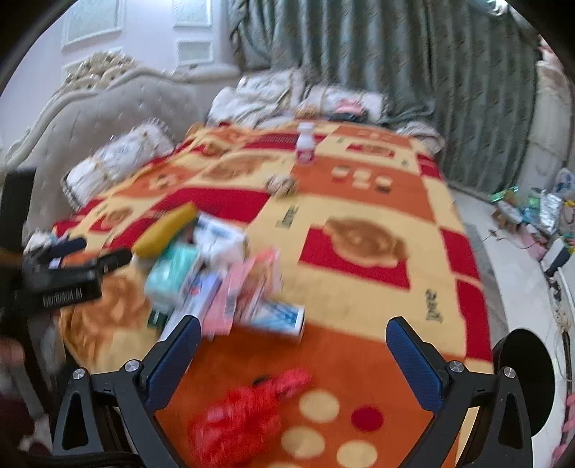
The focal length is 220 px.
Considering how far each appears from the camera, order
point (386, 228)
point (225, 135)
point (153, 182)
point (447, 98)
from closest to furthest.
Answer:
point (386, 228) < point (153, 182) < point (225, 135) < point (447, 98)

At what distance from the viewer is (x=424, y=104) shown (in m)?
1.24

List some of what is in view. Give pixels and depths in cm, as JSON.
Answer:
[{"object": "red plastic bag", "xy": [248, 414], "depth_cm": 13.1}, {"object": "blue-and-white box", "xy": [279, 317], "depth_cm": 21.1}]

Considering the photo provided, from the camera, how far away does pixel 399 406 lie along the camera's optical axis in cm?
16.0

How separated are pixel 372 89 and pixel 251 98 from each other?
98.3cm

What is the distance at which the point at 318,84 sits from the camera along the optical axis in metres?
1.46

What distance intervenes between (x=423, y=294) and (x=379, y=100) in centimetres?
161.9

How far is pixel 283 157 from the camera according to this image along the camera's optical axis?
0.57 meters

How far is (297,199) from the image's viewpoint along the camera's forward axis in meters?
0.42

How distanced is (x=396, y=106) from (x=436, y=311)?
1811 millimetres

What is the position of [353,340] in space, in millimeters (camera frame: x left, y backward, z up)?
(-68, -218, -89)

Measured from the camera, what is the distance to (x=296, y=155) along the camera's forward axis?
1.759 feet

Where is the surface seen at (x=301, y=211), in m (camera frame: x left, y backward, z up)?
(-0.022, -0.387, 0.079)

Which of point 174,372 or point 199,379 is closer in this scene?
point 174,372

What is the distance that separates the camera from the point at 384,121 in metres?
1.23

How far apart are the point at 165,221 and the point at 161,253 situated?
0.04 metres

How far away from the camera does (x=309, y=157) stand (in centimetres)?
52.7
